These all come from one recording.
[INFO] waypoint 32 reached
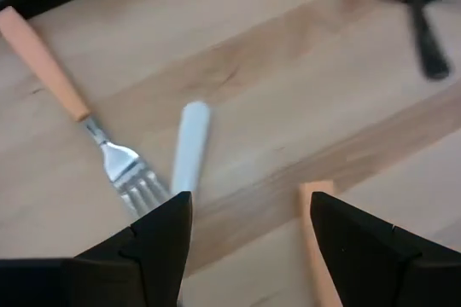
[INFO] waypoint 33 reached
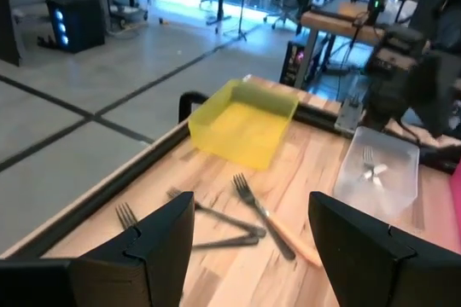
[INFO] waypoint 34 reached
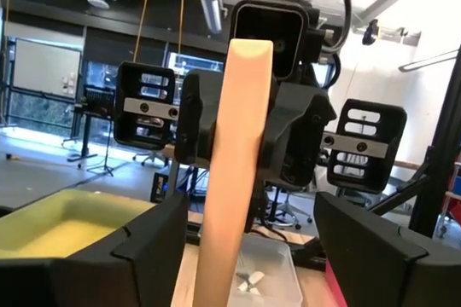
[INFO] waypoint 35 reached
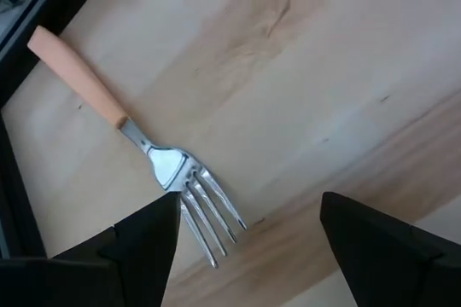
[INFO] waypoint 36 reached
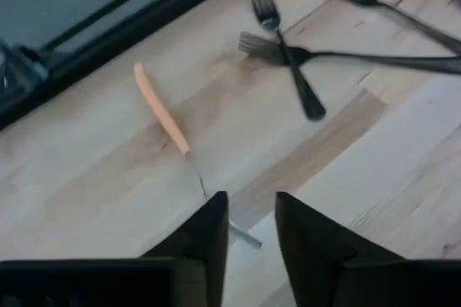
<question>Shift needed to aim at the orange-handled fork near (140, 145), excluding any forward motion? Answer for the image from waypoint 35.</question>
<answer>0.056 m to the left; 0.011 m up.</answer>
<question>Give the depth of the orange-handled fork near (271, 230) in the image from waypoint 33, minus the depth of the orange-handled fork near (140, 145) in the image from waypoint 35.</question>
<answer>0.298 m.</answer>
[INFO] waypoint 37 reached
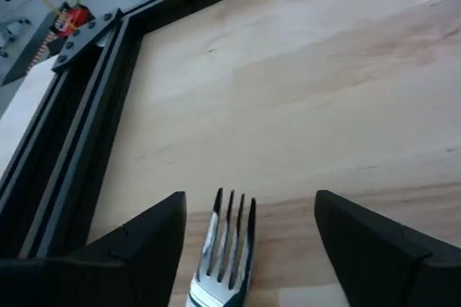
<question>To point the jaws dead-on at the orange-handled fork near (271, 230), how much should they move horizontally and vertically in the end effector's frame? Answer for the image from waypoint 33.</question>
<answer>0.060 m to the right; 0.207 m down.</answer>
